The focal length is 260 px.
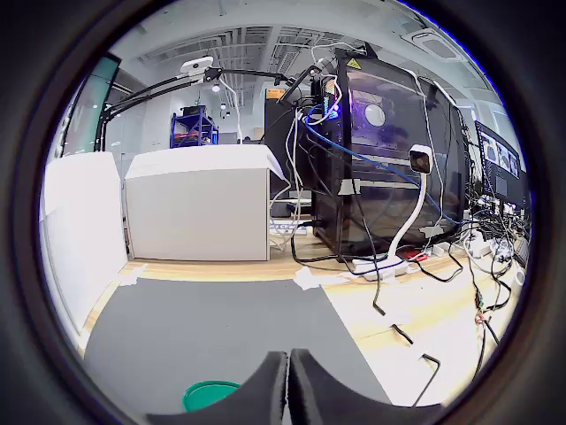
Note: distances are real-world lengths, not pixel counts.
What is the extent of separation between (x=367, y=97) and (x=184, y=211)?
17.67 inches

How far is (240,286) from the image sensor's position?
0.419 meters

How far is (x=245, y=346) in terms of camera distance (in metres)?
0.261

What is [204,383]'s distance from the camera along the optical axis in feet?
0.586

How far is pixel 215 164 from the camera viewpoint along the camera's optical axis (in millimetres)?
470

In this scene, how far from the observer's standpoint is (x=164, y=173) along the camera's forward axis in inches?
17.48

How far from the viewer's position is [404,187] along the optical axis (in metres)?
0.506

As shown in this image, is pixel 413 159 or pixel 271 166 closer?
pixel 413 159

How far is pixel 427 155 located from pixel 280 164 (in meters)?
0.361

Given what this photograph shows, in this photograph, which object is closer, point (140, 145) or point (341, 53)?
point (341, 53)

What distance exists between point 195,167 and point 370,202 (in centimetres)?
36.3

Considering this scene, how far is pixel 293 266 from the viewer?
0.501m

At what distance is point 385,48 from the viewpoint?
1986 millimetres

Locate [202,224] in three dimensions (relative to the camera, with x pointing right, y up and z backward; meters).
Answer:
(-0.170, -0.010, -0.490)

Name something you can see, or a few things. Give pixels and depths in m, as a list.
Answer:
- green lid (208, 393): 0.165 m

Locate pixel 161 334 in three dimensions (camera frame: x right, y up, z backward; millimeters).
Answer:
(-168, -155, -255)

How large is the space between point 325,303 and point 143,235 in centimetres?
41.4

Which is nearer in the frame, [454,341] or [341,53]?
[454,341]
